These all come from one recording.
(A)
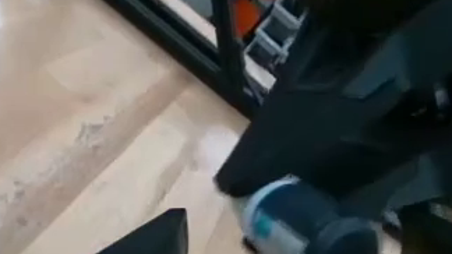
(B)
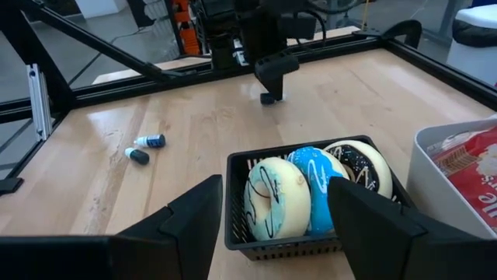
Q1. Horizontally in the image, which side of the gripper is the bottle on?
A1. left

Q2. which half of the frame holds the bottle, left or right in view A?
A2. right

